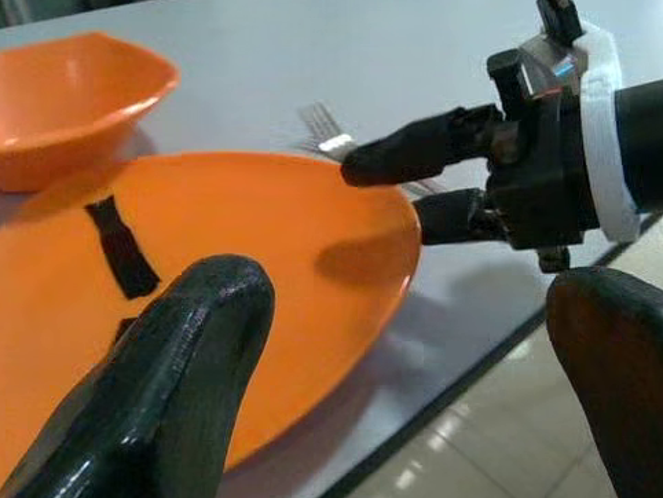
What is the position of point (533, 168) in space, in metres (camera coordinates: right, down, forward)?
(0.068, -0.027, 0.183)

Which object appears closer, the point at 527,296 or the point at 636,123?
the point at 636,123

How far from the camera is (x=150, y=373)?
6.5cm

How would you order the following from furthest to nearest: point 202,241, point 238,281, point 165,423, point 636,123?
point 202,241, point 636,123, point 238,281, point 165,423

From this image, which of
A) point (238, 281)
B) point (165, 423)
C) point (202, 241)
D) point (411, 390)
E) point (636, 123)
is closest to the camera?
point (165, 423)

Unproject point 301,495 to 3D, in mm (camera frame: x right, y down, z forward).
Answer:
(-10, 84, 192)

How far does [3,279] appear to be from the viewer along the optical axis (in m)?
0.267

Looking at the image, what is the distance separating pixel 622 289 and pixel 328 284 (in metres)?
0.176

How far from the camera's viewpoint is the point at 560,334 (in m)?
0.099

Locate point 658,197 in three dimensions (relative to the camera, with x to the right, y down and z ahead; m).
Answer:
(0.105, -0.017, 0.173)

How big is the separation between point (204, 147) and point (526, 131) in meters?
0.260

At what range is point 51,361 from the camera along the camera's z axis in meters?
0.236

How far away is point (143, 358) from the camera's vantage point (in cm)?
6.7

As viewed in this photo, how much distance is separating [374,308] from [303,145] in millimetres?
194

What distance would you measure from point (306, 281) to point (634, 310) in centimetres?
18.9

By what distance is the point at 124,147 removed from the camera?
0.399m

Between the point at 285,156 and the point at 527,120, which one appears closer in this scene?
the point at 527,120

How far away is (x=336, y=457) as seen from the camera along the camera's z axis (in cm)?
20.2

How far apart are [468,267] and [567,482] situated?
0.724 meters

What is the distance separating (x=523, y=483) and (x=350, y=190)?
0.742 m

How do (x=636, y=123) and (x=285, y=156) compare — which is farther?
(x=285, y=156)

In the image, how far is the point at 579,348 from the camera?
0.299 ft

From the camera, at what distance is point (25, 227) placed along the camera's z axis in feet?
0.967
